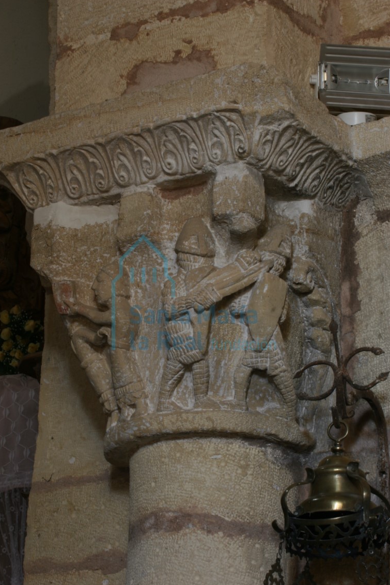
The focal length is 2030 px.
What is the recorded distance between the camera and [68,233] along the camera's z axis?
222 inches

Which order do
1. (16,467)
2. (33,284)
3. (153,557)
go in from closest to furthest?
(153,557)
(16,467)
(33,284)

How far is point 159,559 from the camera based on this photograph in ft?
16.2

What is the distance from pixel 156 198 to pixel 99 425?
3.09ft

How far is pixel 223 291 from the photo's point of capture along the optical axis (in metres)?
5.09

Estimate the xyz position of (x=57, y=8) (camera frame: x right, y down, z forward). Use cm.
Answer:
(-44, -90, 643)

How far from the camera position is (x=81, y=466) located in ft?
19.9

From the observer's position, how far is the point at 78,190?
221 inches

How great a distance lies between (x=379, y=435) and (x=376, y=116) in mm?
986

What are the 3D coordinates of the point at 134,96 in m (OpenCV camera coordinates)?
(-0.16, -0.52, 5.37)

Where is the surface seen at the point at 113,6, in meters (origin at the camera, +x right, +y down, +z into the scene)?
(-0.24, -0.83, 5.88)

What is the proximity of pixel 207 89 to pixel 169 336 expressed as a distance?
2.08 feet

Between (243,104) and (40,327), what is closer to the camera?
(243,104)

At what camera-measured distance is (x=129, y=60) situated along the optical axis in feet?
18.9

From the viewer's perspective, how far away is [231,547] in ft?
16.1

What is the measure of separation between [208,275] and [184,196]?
36 centimetres

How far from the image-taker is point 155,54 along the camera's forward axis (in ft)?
18.6

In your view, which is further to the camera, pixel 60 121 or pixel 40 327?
pixel 40 327

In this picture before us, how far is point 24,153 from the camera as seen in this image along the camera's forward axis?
5668 millimetres

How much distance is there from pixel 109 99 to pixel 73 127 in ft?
0.49

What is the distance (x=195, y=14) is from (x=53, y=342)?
52.0 inches

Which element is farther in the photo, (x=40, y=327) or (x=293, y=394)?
(x=40, y=327)

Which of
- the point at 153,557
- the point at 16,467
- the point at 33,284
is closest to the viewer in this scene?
the point at 153,557
